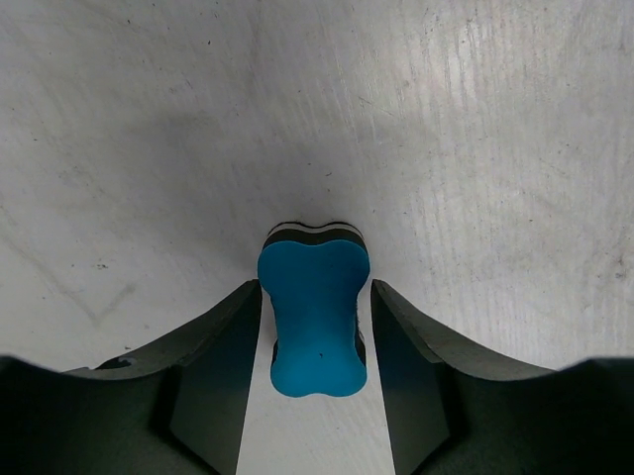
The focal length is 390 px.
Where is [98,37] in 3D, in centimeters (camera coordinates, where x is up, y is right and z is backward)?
(6.5, -6.9, -12.0)

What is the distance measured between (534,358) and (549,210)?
0.237ft

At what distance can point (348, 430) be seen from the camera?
197 mm

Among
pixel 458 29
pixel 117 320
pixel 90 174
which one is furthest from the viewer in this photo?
pixel 117 320

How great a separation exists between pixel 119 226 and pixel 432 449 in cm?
13.4

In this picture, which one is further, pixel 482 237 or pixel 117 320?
pixel 117 320

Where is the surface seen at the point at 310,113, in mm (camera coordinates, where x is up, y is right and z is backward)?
(43, -3, -129)

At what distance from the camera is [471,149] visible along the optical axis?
0.133 metres

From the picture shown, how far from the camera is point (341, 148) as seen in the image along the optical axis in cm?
13.4

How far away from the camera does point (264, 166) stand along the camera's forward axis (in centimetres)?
13.8

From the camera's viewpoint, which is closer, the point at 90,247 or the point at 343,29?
the point at 343,29

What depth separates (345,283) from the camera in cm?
13.5

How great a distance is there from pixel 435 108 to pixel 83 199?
5.17 inches

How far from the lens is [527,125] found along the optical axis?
12.9 centimetres

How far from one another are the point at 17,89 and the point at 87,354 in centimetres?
11.6

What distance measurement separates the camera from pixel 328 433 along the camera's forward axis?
0.198m

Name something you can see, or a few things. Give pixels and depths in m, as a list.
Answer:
- eraser [314,312]: 0.141 m

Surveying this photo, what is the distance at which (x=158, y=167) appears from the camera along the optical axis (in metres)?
0.139
